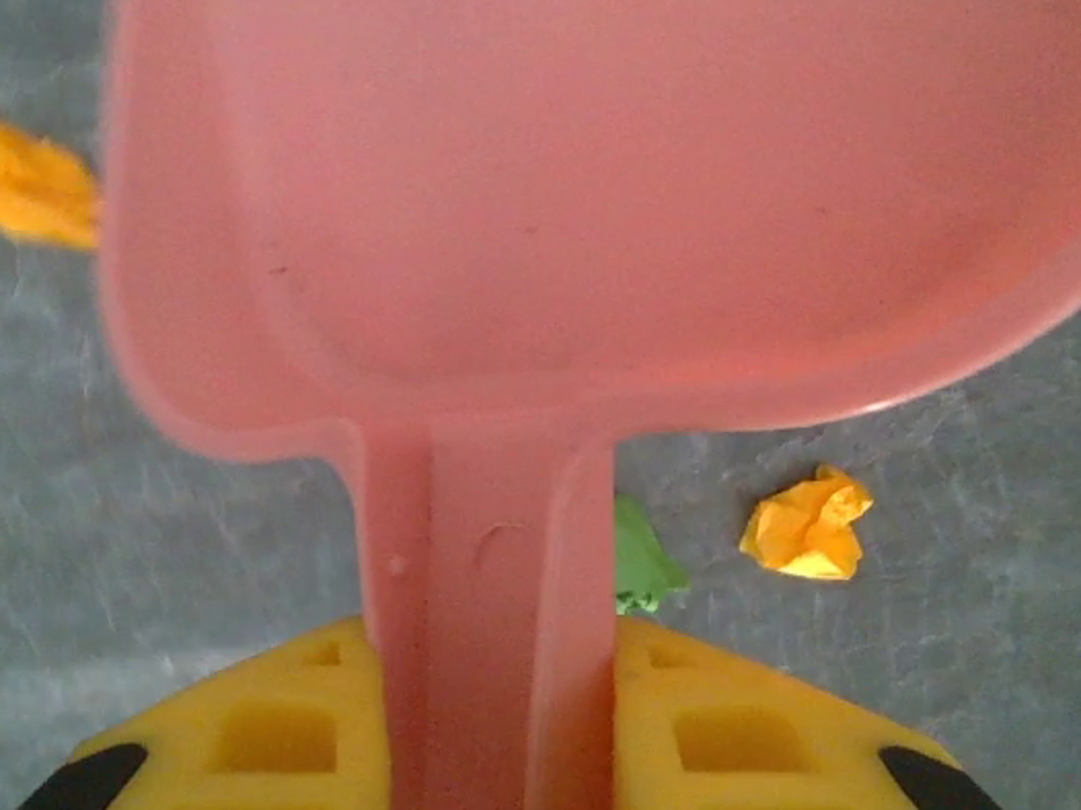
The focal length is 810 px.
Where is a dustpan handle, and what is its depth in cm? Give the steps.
Pixel: (494, 782)
Opposite edges: (372, 640), (612, 635)
Size in the image = √((612 − 372)² + (640 − 635)²) = 240 px
Real size ≈ 2.3 cm
Depth = focal length × real size / size in the image = 810 × 2.3 / 240 = 7.8 cm
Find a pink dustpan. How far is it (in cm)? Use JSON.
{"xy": [508, 171], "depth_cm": 11.9}
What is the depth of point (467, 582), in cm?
7.7
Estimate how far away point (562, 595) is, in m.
0.074
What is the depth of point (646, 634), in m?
0.081
